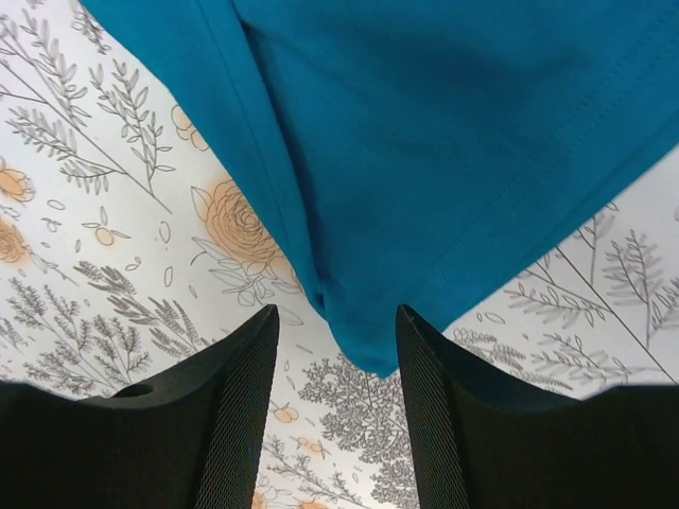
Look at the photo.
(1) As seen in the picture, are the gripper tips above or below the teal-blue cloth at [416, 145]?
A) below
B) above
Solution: A
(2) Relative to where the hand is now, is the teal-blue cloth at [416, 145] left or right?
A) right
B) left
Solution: A
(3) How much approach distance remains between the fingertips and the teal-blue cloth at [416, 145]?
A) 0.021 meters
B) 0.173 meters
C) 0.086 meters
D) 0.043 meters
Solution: D
